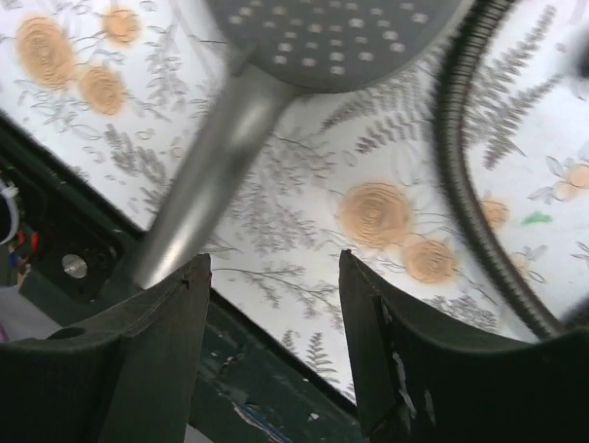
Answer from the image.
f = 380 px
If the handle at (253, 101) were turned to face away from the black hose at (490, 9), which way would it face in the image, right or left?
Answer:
left
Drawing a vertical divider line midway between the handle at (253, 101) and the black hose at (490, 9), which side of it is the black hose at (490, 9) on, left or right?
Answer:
right
